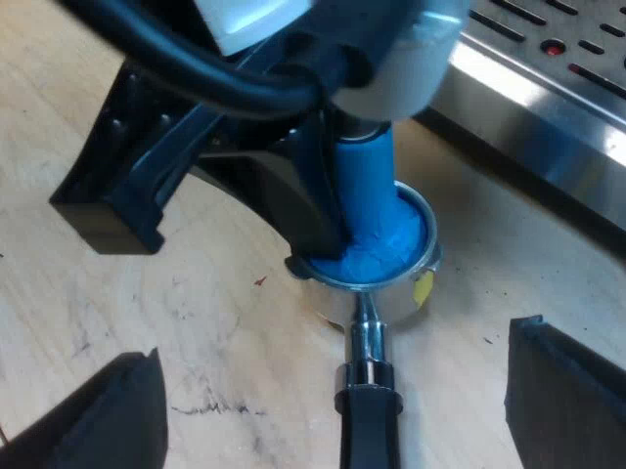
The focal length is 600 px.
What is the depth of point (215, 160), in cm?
18.4
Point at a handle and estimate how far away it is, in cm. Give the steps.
Location: (368, 407)
Edges: (342, 426), (397, 426)
Apparent size = 397 - 342 = 55 px
Actual size ≈ 2.0 cm
Depth = focal length · actual size / apparent size = 600 · 2.0 / 55 = 21.8 cm
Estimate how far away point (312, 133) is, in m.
0.17
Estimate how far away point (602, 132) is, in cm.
23.9
